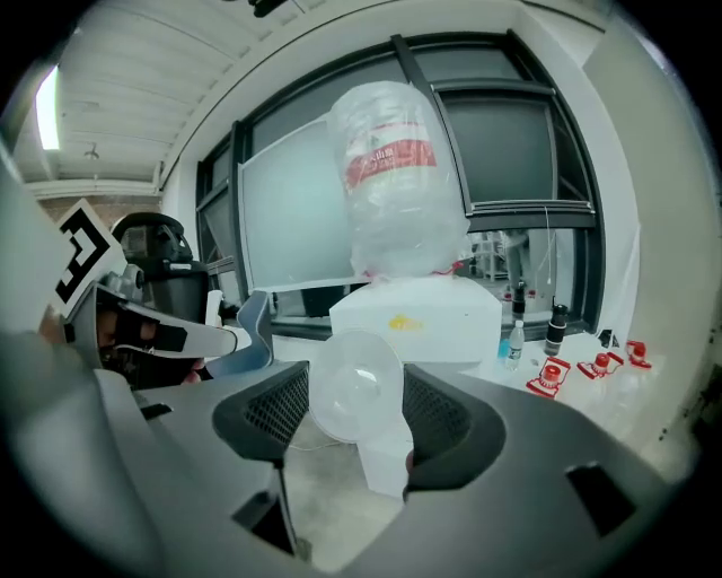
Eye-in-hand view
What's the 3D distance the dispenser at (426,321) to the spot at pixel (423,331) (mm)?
18 millimeters

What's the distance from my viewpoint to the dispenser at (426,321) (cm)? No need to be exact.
25 centimeters

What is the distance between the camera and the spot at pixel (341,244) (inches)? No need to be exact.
42 inches

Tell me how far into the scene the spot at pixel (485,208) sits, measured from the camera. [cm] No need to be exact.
67 centimeters

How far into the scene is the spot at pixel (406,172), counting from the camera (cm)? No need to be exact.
26 centimeters

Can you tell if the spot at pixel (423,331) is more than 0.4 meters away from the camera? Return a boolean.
false

